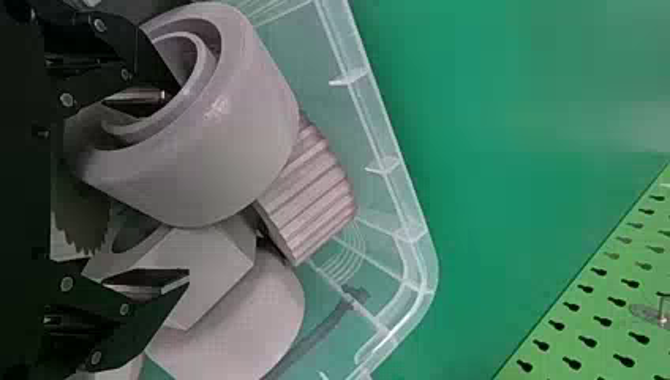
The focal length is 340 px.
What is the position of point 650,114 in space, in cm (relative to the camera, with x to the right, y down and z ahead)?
(63.6, -15.9, 68.5)

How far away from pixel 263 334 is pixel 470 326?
0.42 m

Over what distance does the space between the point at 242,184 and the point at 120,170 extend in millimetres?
46

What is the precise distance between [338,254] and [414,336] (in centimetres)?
24.7

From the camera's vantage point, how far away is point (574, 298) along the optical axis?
63.6cm

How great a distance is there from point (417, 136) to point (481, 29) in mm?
148

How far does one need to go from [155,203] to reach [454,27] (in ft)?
1.16

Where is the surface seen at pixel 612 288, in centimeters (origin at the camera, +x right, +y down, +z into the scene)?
(50.8, 17.6, 62.1)

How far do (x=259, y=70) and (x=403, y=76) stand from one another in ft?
0.78

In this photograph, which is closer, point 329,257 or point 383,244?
point 383,244

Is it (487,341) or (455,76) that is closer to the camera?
(455,76)

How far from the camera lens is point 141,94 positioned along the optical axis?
0.424 ft

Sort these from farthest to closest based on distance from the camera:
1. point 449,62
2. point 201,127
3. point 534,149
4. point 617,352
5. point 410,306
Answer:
point 617,352, point 534,149, point 449,62, point 410,306, point 201,127

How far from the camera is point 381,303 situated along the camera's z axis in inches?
8.59

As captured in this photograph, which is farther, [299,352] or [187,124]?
[299,352]

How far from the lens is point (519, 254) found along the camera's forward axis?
53.7cm

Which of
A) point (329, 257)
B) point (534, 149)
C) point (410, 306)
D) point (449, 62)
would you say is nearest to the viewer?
point (410, 306)

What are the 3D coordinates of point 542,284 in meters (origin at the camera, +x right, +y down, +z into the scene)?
(0.366, 0.161, 0.601)

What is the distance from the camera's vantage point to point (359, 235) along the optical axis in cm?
24.5

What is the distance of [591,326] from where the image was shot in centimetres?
58.5

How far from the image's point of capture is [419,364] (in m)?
0.46

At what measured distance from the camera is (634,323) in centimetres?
56.3

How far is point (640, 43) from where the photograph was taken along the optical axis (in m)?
0.60
